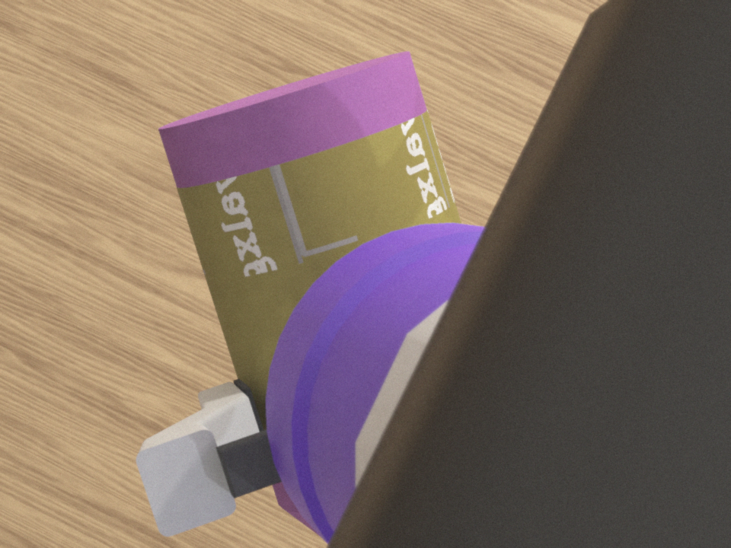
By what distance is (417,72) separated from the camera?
1362mm

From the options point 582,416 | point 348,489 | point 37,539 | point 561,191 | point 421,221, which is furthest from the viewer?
point 37,539

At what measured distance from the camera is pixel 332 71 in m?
0.506

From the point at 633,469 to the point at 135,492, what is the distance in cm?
111.6

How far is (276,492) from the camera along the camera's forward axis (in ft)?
1.609

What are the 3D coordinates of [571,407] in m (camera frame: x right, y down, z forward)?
(0.022, 0.015, 0.214)

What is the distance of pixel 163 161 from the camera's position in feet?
4.428

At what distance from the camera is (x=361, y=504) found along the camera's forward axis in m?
0.244

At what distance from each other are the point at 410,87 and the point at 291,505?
0.106 meters

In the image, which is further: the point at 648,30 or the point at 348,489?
the point at 348,489

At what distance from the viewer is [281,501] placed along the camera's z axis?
1.604ft

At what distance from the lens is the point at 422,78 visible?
1361mm

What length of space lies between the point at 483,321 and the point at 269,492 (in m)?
1.080

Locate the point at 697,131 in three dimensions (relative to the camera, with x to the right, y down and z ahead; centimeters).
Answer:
(3.7, -1.6, 22.1)

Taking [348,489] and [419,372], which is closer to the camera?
[419,372]

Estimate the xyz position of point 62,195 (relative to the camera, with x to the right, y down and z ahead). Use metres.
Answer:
(-0.207, -0.054, 1.345)

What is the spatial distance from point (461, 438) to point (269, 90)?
0.965 feet

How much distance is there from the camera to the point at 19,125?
135.6 cm

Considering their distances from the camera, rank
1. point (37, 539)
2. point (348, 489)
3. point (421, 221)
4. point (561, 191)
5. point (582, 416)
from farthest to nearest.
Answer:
point (37, 539)
point (421, 221)
point (348, 489)
point (561, 191)
point (582, 416)

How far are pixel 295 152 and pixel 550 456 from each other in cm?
25.0

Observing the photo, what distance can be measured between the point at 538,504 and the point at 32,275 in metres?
1.149

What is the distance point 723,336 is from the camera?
0.209 metres

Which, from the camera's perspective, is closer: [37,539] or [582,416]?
[582,416]
